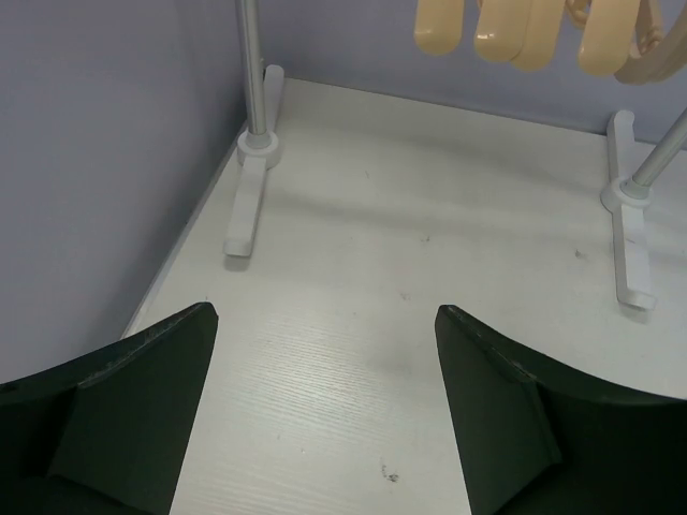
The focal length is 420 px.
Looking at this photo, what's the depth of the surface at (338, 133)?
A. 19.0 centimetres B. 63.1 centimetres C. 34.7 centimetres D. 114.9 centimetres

B.

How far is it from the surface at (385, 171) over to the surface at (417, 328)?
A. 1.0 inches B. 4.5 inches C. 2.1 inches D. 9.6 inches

D.

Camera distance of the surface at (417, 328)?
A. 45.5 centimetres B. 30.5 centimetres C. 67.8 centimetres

A.

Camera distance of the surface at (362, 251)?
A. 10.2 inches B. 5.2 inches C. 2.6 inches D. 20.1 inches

D.

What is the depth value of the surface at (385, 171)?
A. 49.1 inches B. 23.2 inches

B.

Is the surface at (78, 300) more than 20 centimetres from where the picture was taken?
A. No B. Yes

B.

